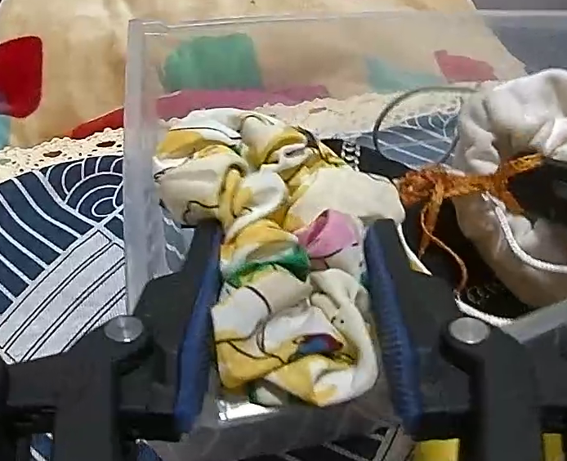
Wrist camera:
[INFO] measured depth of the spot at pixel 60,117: 0.459 metres.
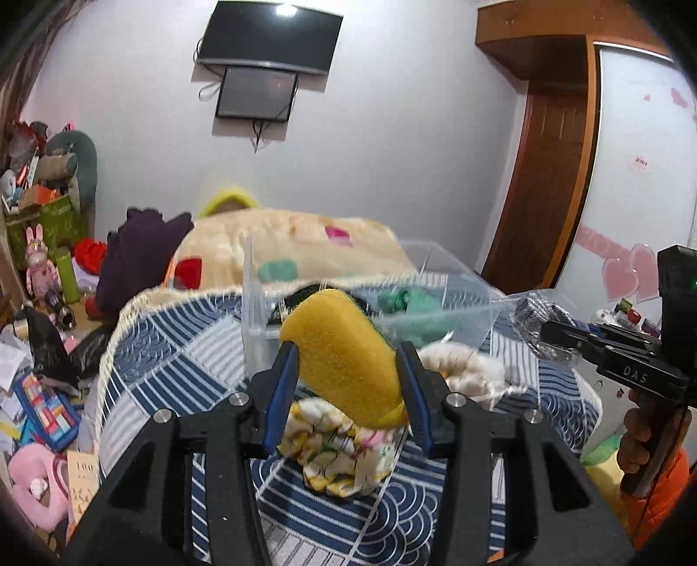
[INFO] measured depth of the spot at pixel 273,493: 0.134 metres.
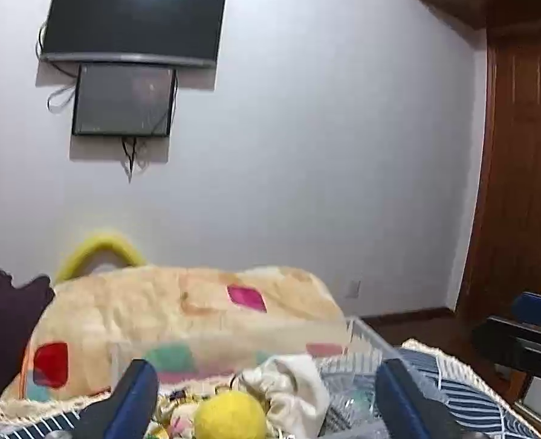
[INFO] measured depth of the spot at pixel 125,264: 1.486 metres.
